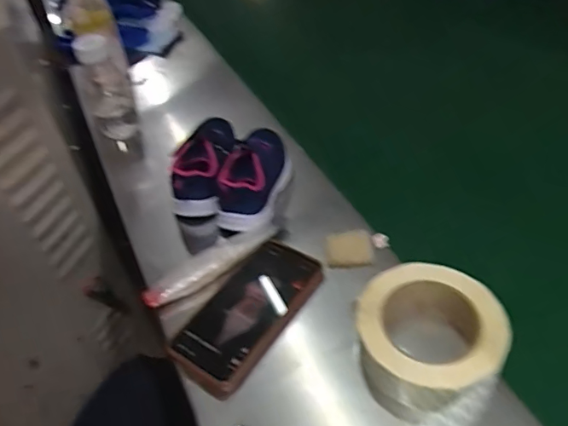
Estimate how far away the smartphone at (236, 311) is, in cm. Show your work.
Edges: (297, 250), (192, 379)
Real size across the view ≈ 15.8 cm
Size in pixels = √((297 − 192)² + (379 − 250)²) = 166 px
Focal length ≈ 510 px
Distance from the camera = focal length × real size / size in pixels = 510 × 15.8 / 166 = 48.5 cm
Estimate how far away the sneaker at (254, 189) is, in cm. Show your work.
Edges: (275, 131), (227, 237)
Real size across the view ≈ 13.2 cm
Size in pixels = √((275 − 227)² + (237 − 131)²) = 116 px
Distance from the camera = focal length × real size / size in pixels = 510 × 13.2 / 116 = 58.0 cm
